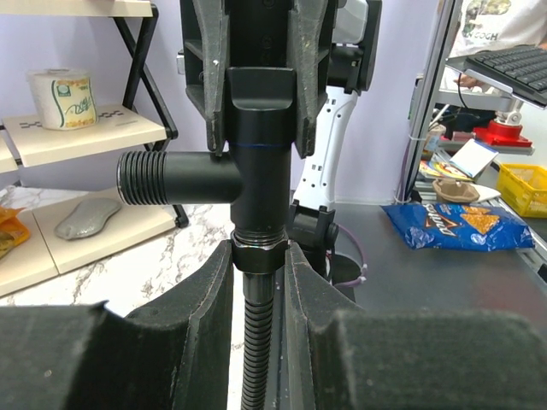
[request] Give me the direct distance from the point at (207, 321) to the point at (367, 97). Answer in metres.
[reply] 0.781 m.
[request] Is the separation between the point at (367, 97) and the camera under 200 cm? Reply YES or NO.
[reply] YES.
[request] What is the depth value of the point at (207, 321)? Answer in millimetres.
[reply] 78 mm.
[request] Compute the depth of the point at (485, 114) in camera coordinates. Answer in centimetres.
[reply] 126.3 cm.
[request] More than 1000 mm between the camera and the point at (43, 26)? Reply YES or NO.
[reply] NO.
